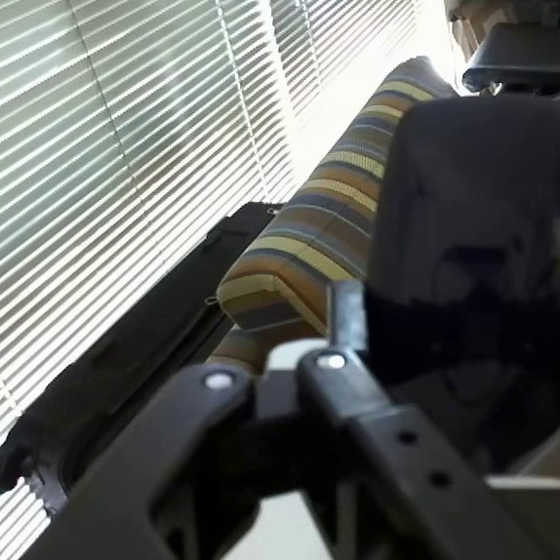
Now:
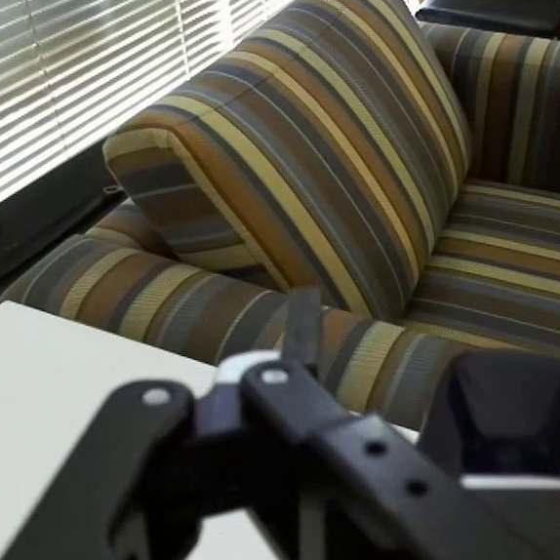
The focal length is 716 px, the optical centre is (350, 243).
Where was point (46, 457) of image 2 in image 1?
out of view
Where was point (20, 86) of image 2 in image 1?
[122, 216]
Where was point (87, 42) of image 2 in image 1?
[172, 165]
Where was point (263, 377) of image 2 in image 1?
on the gripper
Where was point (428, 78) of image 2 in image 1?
hidden
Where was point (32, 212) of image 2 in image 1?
[145, 330]
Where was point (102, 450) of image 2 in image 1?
on the gripper
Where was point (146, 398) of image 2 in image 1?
on the gripper
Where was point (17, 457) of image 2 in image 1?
out of view
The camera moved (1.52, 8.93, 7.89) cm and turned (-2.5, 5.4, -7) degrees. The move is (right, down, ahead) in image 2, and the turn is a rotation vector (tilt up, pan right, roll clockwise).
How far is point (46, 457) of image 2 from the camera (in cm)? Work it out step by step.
Match in image 1: out of view, so can't triangulate
Depth ≈ 46.3 cm
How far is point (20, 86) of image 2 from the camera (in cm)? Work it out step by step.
Match in image 1: (122, 216)
Lens distortion: small
Corrected for the turn = (122, 216) rotated by (2.5, -5.4, 7) degrees = (52, 150)
Shift in y = 150 − 86 = 64 px
Pixels from centre = 150 − 243 = -93 px
Depth = (focal length × move down − pixels from centre × move ahead) / shift = (716 × 8.93 − (-93) × 7.89) / 64 = (6393.88 − (-733.77)) / 64 = 7127.65 / 64 = 111.4 cm
